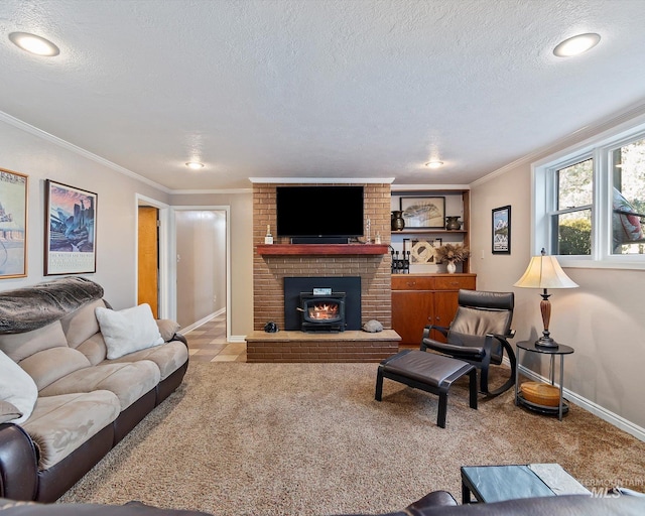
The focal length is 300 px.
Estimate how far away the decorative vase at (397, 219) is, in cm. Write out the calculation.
Opposite edges: (397, 210), (397, 230)
Actual size: about 31.5 cm
Size in pixels = 230 - 210 = 20 px
Distance = focal length * actual size / size in pixels = 300 * 31.5 / 20 = 472.5 cm
